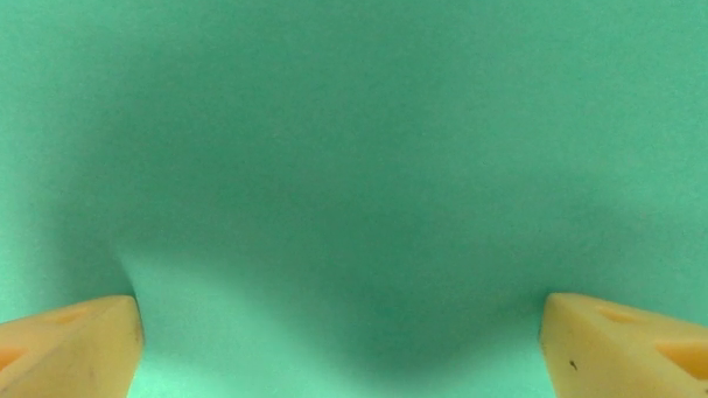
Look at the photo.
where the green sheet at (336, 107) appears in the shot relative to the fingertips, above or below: Above.
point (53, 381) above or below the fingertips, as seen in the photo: Below.
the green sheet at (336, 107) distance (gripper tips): 0.044 m.
